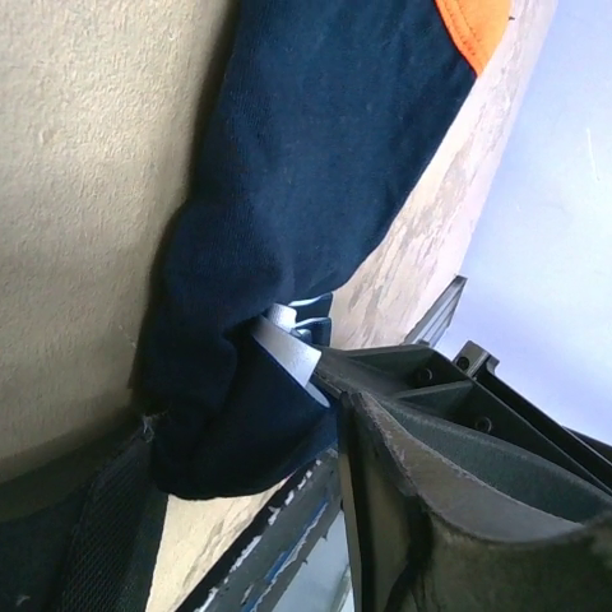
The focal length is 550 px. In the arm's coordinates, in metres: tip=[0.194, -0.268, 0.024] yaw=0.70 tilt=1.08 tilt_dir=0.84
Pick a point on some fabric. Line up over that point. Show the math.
Fabric: at (349, 77)
Spot straight below the gripper: (196, 373)
Gap right in the image ≈ 0.053 m
Gap up in the image ≈ 0.071 m
Image right, in the arm's axes = (cos(yaw), sin(yaw)) = (cos(0.70), sin(0.70)) = (0.765, 0.644)
Image up, in the arm's axes = (-sin(yaw), cos(yaw)) = (-0.644, 0.765)
Move = gap right · image right + gap up · image up = 0.053 · (0.765, 0.644) + 0.071 · (-0.644, 0.765) = (-0.005, 0.088) m
Target = tip + move = (0.194, -0.268) + (-0.005, 0.088) = (0.189, -0.180) m
Length of the move = √((-0.005)² + 0.088²) = 0.088 m
Lined up already (within 0.02 m)? 0.088 ≥ 0.02, so no
